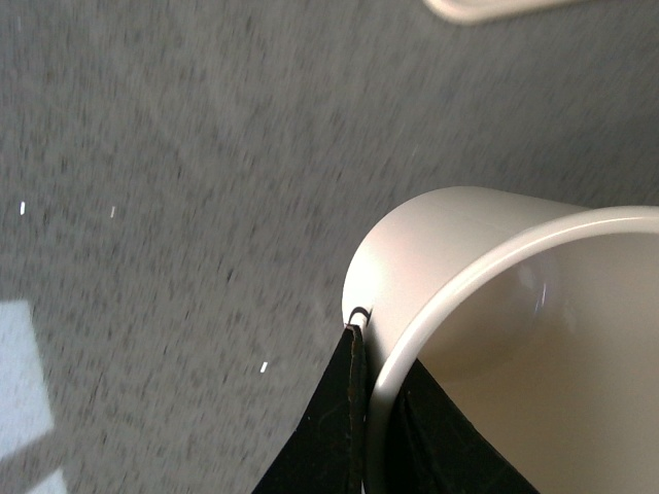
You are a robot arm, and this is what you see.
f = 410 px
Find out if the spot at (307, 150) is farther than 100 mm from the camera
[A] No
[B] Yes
B

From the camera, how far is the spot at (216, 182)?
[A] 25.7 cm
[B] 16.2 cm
A

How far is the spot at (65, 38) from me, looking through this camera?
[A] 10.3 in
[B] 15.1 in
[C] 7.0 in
A

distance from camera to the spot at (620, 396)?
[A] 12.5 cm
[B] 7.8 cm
A

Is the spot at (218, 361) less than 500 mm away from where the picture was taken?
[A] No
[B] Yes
B

